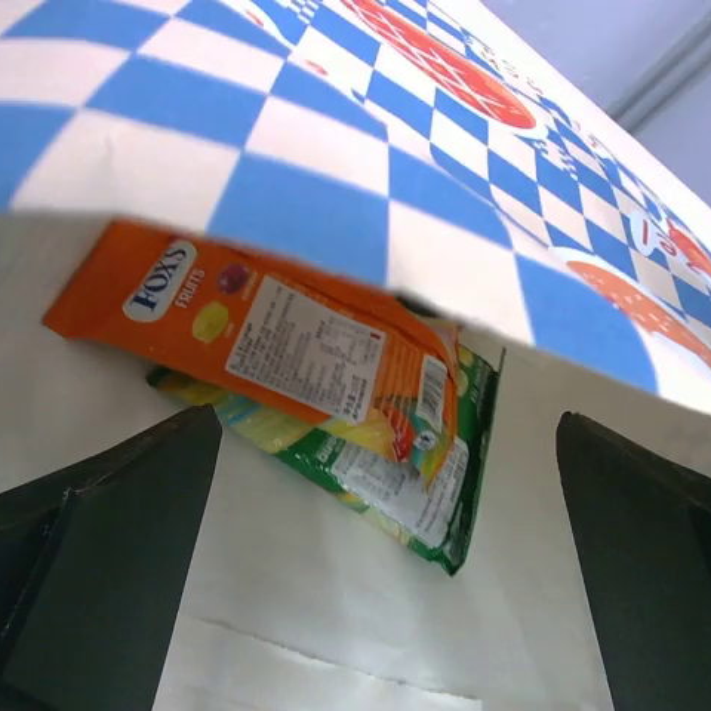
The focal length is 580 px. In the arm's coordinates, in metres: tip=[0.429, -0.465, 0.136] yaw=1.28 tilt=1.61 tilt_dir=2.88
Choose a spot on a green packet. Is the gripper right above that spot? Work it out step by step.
Green packet: pixel (431, 519)
Going straight down, the gripper lands at: (216, 559)
Error right in the picture ≈ 0.089 m
Error up in the picture ≈ 0.036 m
Picture right, in the arm's axes = (cos(yaw), sin(yaw)) = (cos(1.28), sin(1.28)) = (0.287, 0.958)
Picture up, in the arm's axes = (-sin(yaw), cos(yaw)) = (-0.958, 0.287)
Move = error right * picture right + error up * picture up = 0.089 * (0.287, 0.958) + 0.036 * (-0.958, 0.287) = (-0.009, 0.096) m
New position = tip + move = (0.429, -0.465) + (-0.009, 0.096) = (0.420, -0.369) m
Length of the move = sqrt((-0.009)^2 + 0.096^2) = 0.096 m
Lined up (within 0.02 m)? 0.096 >= 0.02, so no
